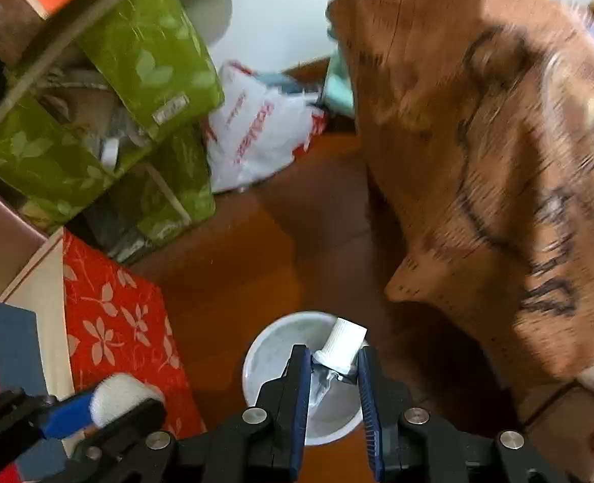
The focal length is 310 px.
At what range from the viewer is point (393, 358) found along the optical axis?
1.754 feet

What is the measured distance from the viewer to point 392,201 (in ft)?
1.275

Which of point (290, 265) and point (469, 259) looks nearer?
point (469, 259)

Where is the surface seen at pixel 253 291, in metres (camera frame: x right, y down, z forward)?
(-0.094, 0.107, 0.668)

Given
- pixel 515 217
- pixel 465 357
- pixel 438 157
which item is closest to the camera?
pixel 515 217

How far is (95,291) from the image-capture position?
0.457 meters

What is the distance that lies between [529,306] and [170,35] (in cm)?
51.6

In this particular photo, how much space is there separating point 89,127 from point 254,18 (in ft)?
1.973

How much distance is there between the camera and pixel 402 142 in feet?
1.008

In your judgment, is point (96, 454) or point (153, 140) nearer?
point (96, 454)

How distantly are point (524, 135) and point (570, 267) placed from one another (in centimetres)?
9.9

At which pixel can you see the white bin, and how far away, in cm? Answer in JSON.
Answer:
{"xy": [273, 350], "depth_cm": 46.2}

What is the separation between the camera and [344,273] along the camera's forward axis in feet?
2.097

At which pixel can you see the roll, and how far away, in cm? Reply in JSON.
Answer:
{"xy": [118, 398], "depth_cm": 12.6}

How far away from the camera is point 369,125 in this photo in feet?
1.206

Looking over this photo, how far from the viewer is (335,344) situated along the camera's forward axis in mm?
120

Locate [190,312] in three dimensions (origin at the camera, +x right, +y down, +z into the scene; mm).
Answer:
(-249, 158, 682)

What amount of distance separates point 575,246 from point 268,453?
0.222 meters

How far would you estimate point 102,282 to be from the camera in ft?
1.608
